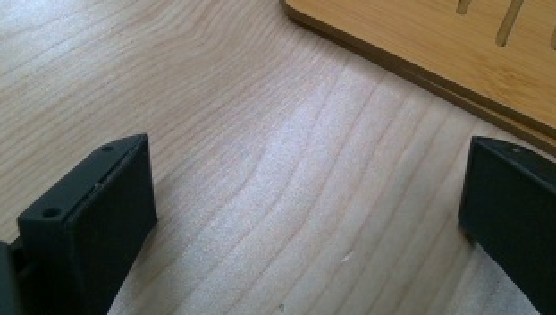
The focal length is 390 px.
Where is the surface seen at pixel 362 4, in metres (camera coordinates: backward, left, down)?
(-0.124, -0.027, -0.050)

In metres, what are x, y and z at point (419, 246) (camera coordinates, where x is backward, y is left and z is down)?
(-0.098, -0.035, 0.022)

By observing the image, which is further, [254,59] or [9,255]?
[254,59]

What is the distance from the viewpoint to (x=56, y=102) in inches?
4.53

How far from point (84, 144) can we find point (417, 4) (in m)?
0.11

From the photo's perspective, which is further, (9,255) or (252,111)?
(252,111)

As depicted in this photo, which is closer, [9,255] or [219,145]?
[9,255]

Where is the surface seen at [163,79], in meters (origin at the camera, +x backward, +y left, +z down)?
(-0.119, 0.036, -0.024)

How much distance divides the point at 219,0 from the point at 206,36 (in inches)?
0.66

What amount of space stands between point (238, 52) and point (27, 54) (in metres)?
0.07

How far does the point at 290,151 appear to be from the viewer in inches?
4.31

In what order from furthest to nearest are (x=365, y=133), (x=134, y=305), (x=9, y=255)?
(x=365, y=133)
(x=134, y=305)
(x=9, y=255)

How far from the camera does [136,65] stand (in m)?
0.12

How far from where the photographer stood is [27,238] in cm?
6.1

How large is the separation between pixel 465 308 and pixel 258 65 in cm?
8.7

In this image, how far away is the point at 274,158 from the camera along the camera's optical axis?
0.11 meters

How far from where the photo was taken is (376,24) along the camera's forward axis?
0.12 metres

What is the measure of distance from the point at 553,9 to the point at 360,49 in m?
0.07

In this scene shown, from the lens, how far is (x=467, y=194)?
0.289 feet

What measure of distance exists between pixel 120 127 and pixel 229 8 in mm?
56

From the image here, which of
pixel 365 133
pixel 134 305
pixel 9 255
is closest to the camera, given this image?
pixel 9 255

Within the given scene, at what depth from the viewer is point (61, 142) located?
0.359ft

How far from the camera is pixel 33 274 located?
0.203 ft
